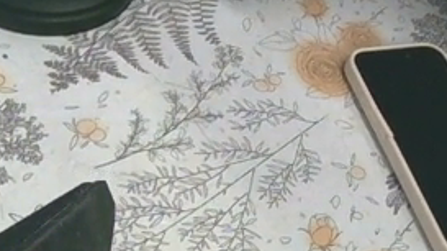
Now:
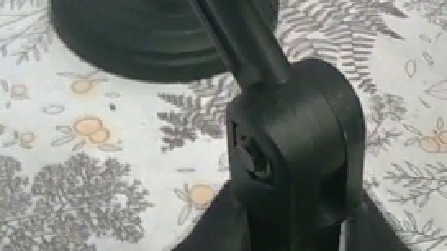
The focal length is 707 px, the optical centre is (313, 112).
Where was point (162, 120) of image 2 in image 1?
[48, 67]
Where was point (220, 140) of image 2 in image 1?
[97, 82]
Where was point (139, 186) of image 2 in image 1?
[35, 120]
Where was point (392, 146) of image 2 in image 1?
[232, 87]
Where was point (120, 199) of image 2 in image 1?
[20, 131]
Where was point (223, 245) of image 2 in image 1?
on the gripper
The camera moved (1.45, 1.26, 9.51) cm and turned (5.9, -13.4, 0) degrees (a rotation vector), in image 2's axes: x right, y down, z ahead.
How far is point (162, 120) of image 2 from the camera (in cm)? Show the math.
Same point in image 1: (48, 67)
Lens distortion: small
With the camera's turn undone = (48, 67) rotated by (-5.9, 13.4, 0) degrees = (225, 141)
Disparity in x = 225 − 162 = 63 px
Pixels from centre = 225 − 313 = -88 px
Depth = (focal length × move right − pixels from centre × move ahead) ÷ disparity = (707 × 1.45 − (-88) × 9.51) ÷ 63 = (1025.15 − (-836.88)) ÷ 63 = 1862.03 ÷ 63 = 29.6 cm
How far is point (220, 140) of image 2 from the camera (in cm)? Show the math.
Same point in image 1: (97, 82)
Lens distortion: small
With the camera's turn undone = (97, 82) rotated by (-5.9, 13.4, 0) degrees = (269, 155)
Disparity in x = 269 − 220 = 49 px
Pixels from centre = 269 − 313 = -44 px
Depth = (focal length × move right − pixels from centre × move ahead) ÷ disparity = (707 × 1.45 − (-44) × 9.51) ÷ 49 = (1025.15 − (-418.44)) ÷ 49 = 1443.59 ÷ 49 = 29.5 cm
